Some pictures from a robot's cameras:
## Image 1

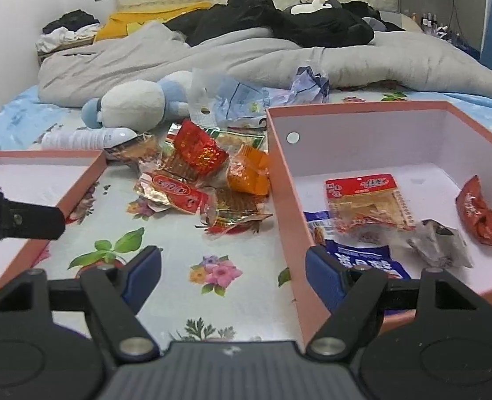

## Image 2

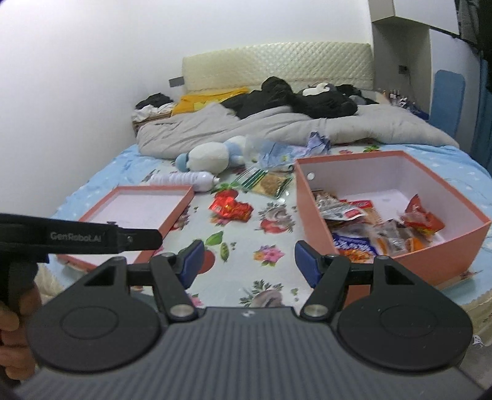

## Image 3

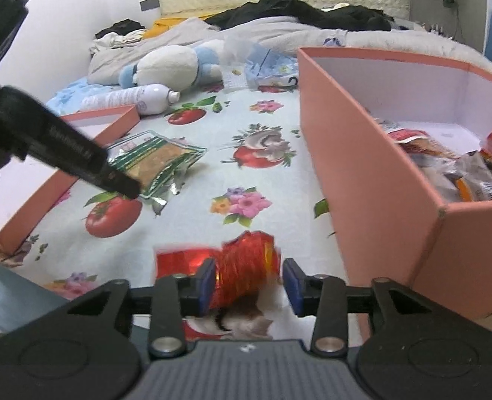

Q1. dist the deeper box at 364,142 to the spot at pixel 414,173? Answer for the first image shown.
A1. About 107 mm

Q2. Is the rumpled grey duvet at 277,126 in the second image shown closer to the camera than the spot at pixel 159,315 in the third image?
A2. No

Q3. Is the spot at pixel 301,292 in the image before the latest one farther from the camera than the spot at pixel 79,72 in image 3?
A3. No

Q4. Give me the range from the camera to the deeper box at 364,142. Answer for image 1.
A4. About 482 mm

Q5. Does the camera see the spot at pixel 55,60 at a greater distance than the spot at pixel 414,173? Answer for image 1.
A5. Yes

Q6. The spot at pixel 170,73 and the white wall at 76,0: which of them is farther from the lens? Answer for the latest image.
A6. The white wall at 76,0

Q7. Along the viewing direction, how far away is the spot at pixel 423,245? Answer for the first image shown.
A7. About 315 mm

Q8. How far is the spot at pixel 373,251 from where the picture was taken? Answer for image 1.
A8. About 361 mm

